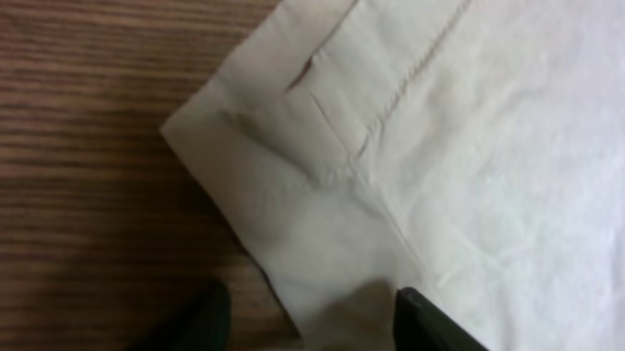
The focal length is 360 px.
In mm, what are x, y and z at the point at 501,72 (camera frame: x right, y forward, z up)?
(62, 117, 34)

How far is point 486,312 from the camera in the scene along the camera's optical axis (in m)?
0.114

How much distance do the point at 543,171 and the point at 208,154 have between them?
0.356ft

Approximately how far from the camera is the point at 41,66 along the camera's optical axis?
9.4cm

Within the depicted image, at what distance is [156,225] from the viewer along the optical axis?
3.84 inches

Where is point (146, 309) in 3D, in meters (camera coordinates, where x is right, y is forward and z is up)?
(-0.045, 0.096, -0.036)

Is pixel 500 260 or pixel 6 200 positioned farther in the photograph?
pixel 500 260

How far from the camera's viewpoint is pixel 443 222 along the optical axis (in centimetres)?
11.2

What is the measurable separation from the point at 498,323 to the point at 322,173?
0.076 m

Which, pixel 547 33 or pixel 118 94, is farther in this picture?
pixel 547 33

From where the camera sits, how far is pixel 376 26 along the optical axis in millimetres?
110

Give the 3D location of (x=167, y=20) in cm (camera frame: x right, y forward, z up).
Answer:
(-4.1, 9.9, 4.3)

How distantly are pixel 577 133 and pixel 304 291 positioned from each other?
0.350ft

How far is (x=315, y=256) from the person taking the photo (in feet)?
0.344

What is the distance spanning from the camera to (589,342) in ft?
0.394

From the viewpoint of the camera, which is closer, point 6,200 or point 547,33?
point 6,200

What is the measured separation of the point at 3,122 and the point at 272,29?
0.247 feet

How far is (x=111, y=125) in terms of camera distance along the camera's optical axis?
9.6 cm

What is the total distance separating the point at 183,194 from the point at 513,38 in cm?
11.6

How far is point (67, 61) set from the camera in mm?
95
